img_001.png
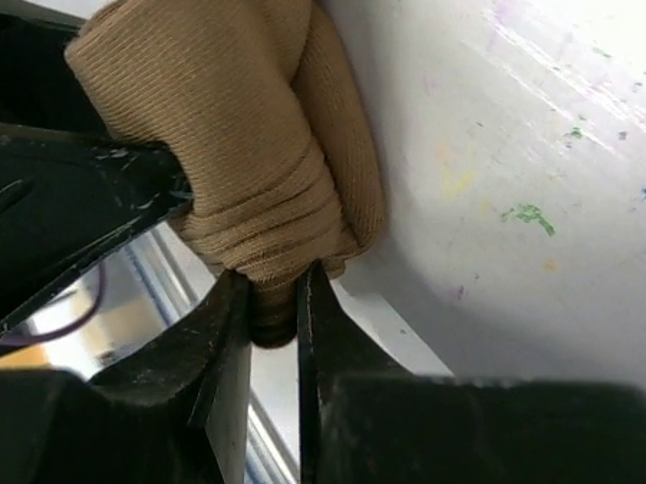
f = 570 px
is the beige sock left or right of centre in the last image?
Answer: left
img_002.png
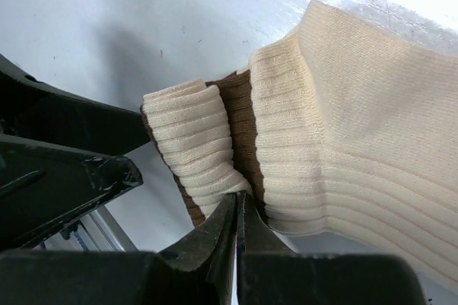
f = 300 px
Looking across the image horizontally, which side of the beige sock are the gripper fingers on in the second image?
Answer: left
